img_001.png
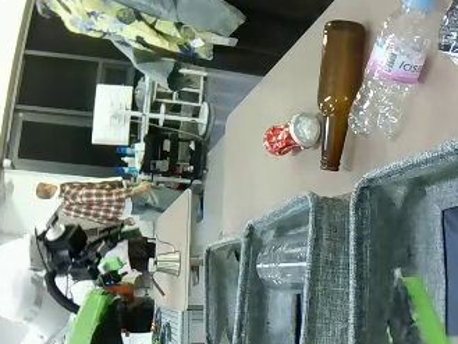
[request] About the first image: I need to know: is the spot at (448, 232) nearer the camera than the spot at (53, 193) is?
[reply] yes
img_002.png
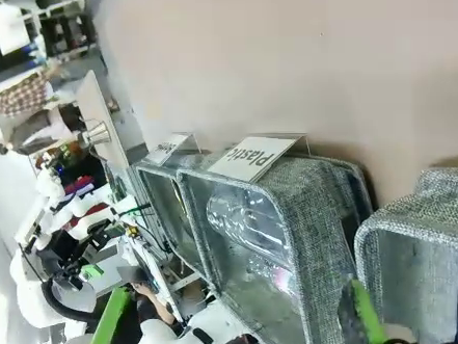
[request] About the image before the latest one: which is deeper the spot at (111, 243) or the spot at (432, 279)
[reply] spot at (111, 243)
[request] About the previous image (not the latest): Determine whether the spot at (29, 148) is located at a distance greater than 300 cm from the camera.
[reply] yes
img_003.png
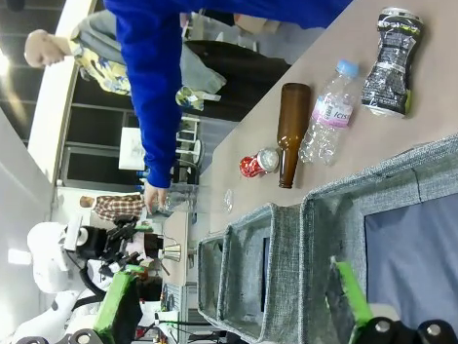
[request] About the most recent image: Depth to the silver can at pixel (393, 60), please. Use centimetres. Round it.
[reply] 37
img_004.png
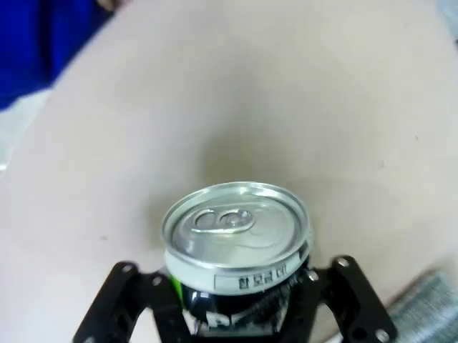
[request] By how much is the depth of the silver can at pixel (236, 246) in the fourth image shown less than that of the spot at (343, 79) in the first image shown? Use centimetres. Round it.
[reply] 52
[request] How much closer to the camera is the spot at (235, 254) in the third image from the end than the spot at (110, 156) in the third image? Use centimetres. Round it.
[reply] 515
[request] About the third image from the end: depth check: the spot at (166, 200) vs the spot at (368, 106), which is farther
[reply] spot at (166, 200)
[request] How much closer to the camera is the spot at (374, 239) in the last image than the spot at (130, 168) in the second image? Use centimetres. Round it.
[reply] 172
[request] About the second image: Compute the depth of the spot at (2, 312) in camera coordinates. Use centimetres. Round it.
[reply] 342
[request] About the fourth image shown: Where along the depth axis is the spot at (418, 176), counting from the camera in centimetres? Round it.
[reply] 15
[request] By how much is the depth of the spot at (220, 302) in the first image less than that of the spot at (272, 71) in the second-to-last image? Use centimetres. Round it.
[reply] 43
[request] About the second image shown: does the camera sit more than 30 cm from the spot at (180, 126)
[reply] yes
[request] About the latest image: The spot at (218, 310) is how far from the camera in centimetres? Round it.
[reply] 9
